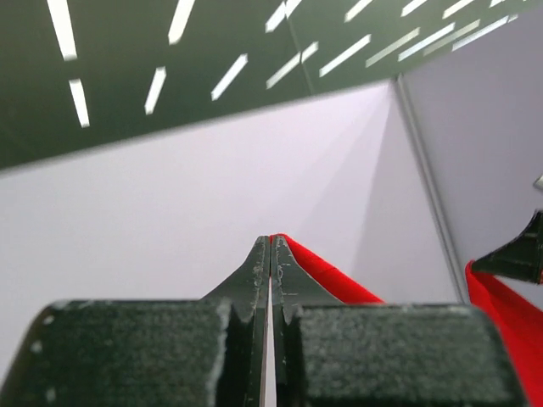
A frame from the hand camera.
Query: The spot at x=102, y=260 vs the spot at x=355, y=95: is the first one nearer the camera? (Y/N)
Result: Y
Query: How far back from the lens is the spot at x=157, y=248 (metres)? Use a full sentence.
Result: From where the picture was taken, the spot at x=157, y=248 is about 0.642m away.
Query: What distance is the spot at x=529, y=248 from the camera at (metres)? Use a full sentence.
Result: Looking through the camera, the spot at x=529, y=248 is about 0.432m away.
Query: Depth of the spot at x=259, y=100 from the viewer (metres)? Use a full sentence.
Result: Judging by eye, the spot at x=259, y=100 is 1.892m from the camera.
